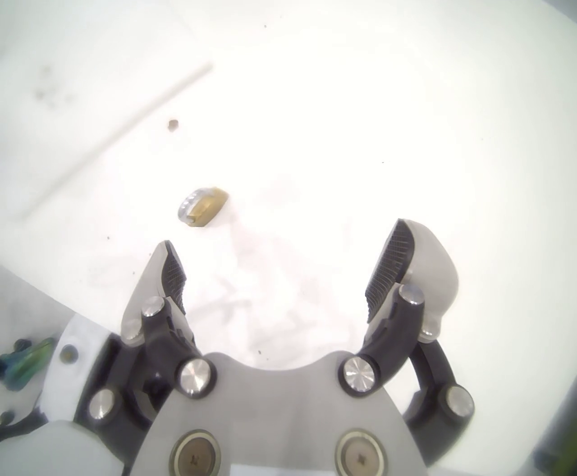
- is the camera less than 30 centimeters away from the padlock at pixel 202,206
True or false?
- True.
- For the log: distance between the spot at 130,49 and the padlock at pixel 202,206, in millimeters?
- 216 millimeters.
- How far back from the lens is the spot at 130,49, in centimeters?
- 23 centimeters.
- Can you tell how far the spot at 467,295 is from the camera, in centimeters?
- 23 centimeters.
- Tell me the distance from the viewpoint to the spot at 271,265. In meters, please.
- 0.23 meters.
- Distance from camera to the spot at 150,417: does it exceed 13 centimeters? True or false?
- False.
